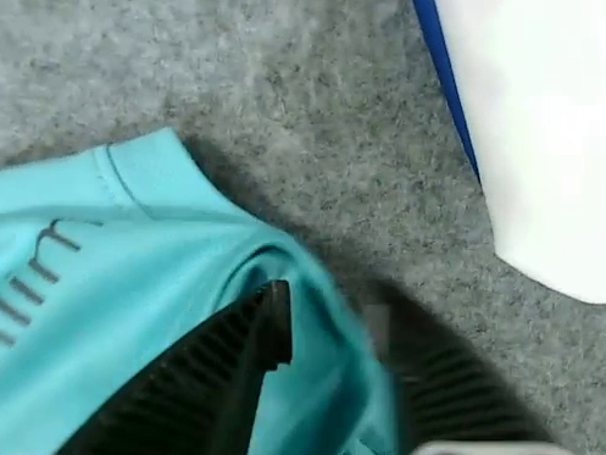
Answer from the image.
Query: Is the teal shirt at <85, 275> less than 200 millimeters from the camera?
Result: yes
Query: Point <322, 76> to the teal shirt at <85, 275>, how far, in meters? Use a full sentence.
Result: A straight line from point <322, 76> to the teal shirt at <85, 275> would be 0.093 meters long.
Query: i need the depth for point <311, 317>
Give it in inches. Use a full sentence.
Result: Along the camera's viewing axis, point <311, 317> is 6.4 inches out.
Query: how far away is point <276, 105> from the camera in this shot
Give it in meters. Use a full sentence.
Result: Relative to the camera, point <276, 105> sits at a depth of 0.178 meters.
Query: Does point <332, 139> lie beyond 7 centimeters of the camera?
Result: yes
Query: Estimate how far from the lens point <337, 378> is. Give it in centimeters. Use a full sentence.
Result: The z-distance from the camera to point <337, 378> is 16.5 centimeters.
